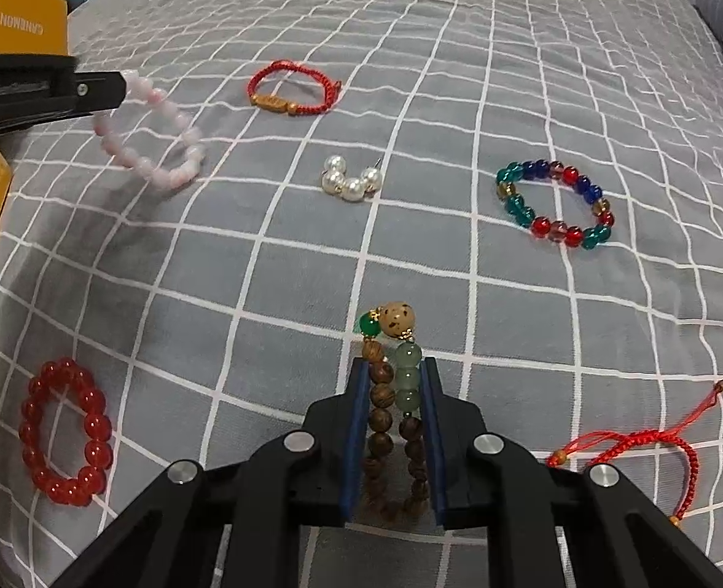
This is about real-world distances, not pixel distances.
The vector from point [623, 381] to point [507, 350] has a length of 61 mm.
Comparing how far point [469, 214] and point [261, 432] are from the camera, the farther is point [469, 214].
The camera is separated from point [521, 81] by 259 mm.
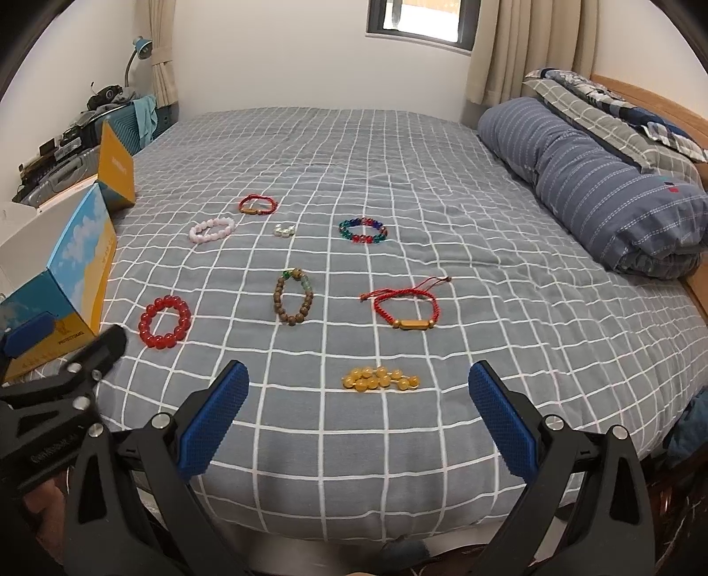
The vector from point [586, 265] to the multicolour at [363, 231] has a length of 415 mm.
Comparing how far the multicolour at [363, 231] and point [482, 367] are from the camera, the farther is the multicolour at [363, 231].
The camera is separated from point [423, 214] by 456 mm.
